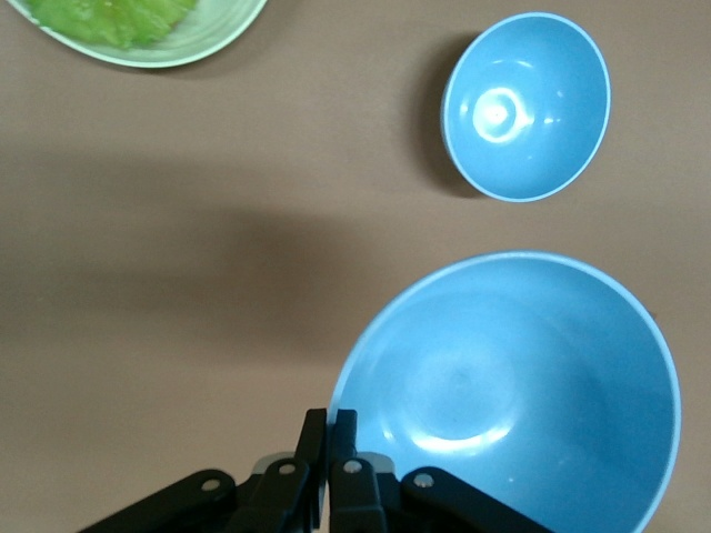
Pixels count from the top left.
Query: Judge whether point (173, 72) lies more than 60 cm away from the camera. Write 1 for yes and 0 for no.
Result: 0
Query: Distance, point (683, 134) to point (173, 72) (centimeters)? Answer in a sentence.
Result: Point (173, 72) lies at a distance from point (683, 134) of about 46.1 cm.
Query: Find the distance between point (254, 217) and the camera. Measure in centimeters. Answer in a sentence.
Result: From the viewpoint of this photo, point (254, 217) is 36.5 cm away.
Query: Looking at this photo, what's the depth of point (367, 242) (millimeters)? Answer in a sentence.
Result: Looking through the camera, point (367, 242) is about 389 mm away.
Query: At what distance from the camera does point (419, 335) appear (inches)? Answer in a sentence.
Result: Relative to the camera, point (419, 335) sits at a depth of 7.2 in.
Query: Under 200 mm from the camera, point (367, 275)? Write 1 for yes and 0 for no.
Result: 0
